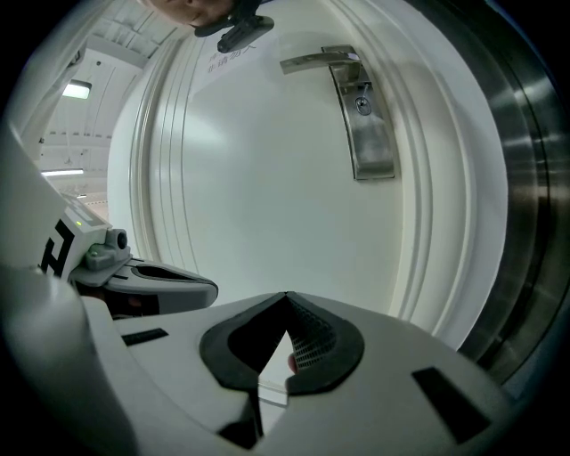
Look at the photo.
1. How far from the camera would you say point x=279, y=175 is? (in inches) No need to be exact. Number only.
10
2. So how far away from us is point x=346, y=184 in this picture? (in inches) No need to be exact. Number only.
8
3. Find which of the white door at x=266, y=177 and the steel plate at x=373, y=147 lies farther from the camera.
white door
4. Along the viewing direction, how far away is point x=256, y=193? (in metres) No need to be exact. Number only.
0.27
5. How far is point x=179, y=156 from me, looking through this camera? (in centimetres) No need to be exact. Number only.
33
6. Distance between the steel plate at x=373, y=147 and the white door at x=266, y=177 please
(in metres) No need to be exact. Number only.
0.20
